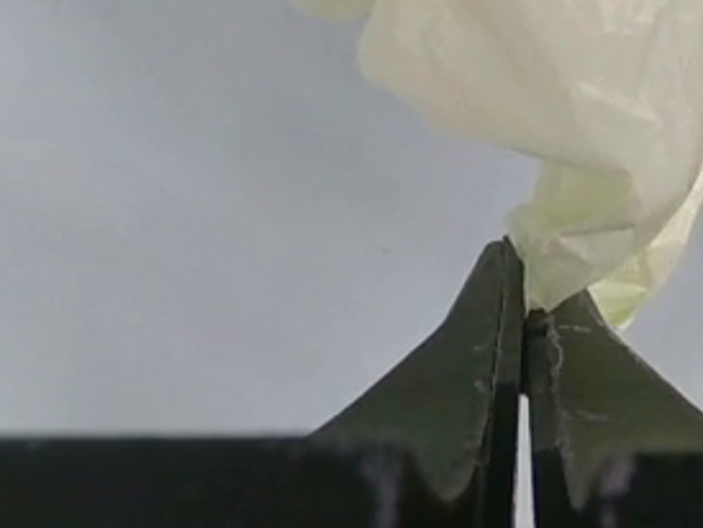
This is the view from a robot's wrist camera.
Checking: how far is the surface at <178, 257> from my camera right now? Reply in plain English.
The camera is 0.360 m from the surface at <178, 257>.

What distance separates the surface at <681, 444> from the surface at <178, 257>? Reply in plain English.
approx 0.295 m

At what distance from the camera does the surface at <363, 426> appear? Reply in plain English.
The surface at <363, 426> sits about 0.088 m away.

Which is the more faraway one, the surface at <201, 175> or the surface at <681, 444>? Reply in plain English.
The surface at <201, 175> sits farther back.

